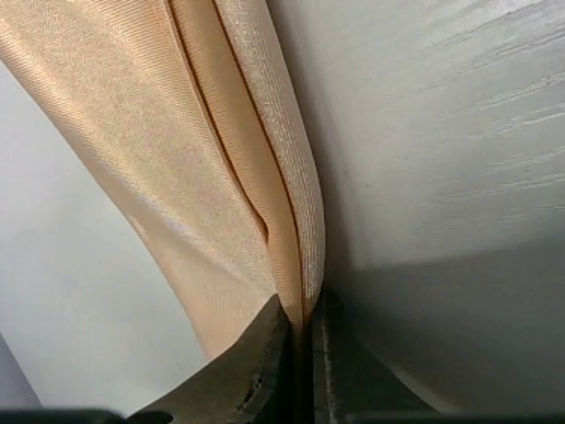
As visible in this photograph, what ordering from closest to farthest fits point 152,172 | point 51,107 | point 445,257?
point 445,257 < point 152,172 < point 51,107

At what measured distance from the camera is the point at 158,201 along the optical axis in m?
0.17

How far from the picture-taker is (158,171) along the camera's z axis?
0.553 feet

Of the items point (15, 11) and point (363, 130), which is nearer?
point (363, 130)

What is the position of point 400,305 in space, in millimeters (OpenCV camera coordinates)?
(26, 20, 128)

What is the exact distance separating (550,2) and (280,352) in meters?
0.07

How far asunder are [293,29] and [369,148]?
0.03 meters

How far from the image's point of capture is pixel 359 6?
104 millimetres

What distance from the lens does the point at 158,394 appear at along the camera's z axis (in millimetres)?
296

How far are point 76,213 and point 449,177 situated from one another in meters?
0.21

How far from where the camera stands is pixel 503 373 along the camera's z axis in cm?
11.2

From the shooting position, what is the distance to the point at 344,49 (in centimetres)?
11.0

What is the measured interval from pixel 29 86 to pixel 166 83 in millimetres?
80

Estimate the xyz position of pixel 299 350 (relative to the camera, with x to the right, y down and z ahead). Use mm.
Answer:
(4, 29, 124)

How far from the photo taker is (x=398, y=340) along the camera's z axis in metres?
0.13

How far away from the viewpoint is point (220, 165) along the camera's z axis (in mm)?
142

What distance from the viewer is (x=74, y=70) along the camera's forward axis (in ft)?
0.59

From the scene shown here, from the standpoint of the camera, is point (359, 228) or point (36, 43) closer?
point (359, 228)

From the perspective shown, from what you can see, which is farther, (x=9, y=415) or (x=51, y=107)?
(x=51, y=107)

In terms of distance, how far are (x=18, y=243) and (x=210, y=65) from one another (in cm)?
30.9

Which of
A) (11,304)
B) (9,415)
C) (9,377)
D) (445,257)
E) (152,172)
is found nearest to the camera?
(9,415)

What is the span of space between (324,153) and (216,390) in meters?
0.06

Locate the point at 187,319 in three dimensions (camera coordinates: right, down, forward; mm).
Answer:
(-35, 40, 225)
